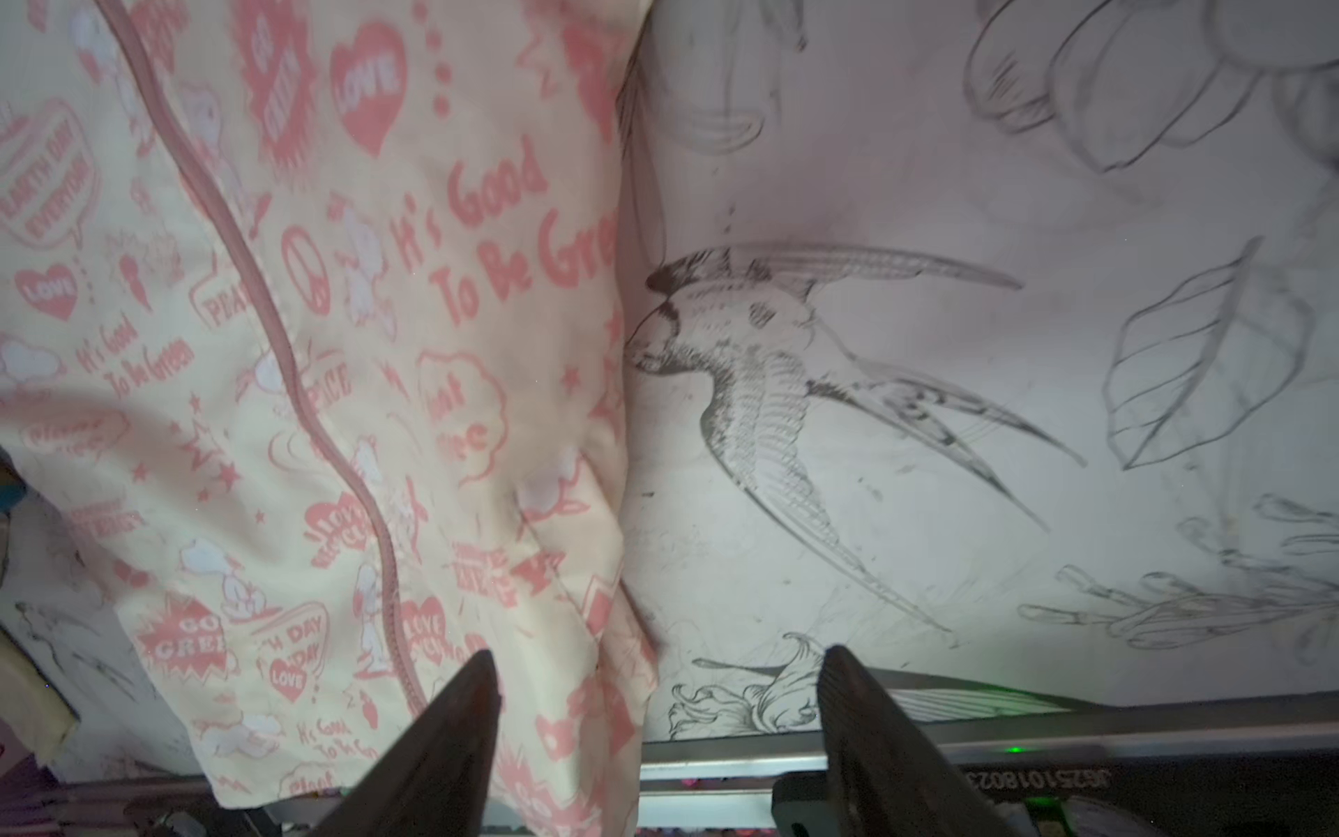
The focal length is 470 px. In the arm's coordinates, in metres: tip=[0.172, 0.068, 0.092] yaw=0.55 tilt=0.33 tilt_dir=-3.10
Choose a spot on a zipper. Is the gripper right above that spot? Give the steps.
Zipper: at (141, 68)
Spot straight below the gripper: (729, 484)
Offset right in the image ≈ -0.241 m
Offset up in the image ≈ 0.143 m
Image right, in the arm's axes = (cos(yaw), sin(yaw)) = (cos(0.55), sin(0.55)) = (0.853, 0.523)
Image up, in the arm's axes = (-sin(yaw), cos(yaw)) = (-0.523, 0.853)
Move = offset right × image right + offset up × image up = -0.241 × (0.853, 0.523) + 0.143 × (-0.523, 0.853) = (-0.280, -0.004) m
Goal = tip + move = (0.172, 0.068) + (-0.280, -0.004) = (-0.108, 0.064) m
Distance to move = √((-0.280)² + (-0.004)²) = 0.280 m
Lined up (within 0.02 m)? 0.280 ≥ 0.02, so no
